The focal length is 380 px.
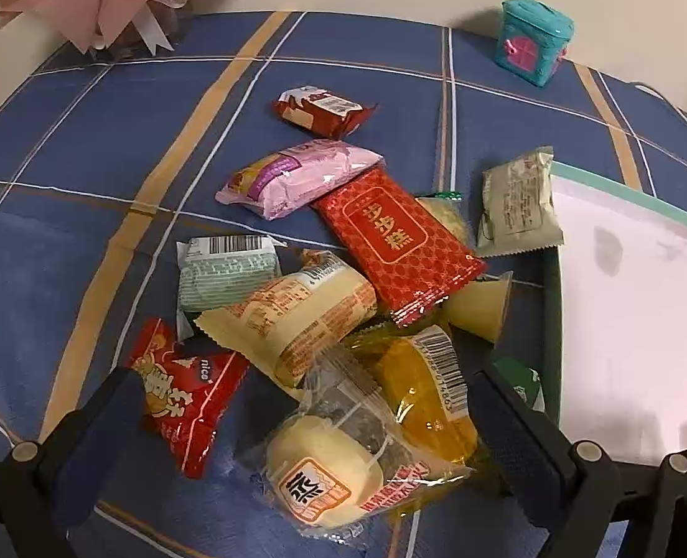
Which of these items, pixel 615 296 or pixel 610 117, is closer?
pixel 615 296

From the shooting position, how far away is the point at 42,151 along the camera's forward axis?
0.31 m

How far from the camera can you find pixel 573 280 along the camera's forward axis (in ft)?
0.82

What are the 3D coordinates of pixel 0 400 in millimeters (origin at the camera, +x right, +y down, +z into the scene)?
(-253, 98, 190)

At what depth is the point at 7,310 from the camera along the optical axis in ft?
0.74

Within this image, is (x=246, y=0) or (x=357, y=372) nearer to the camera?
(x=357, y=372)

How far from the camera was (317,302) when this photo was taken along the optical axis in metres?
0.19

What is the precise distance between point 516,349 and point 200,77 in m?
0.41

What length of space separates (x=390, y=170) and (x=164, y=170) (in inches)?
7.55

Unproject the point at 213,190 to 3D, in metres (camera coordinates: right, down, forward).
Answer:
(-0.102, -0.070, 0.284)

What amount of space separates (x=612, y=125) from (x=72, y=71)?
0.73 metres

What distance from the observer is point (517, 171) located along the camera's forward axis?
10.20 inches

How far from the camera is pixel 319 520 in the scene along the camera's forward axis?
14.8cm

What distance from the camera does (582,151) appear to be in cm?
32.0

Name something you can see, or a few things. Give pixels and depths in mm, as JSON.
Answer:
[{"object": "snacks", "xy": [336, 306], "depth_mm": 194}, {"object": "counter", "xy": [68, 219], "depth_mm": 268}]

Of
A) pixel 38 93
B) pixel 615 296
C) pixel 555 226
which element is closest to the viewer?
pixel 555 226

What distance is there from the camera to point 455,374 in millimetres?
180

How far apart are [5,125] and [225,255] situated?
462 mm
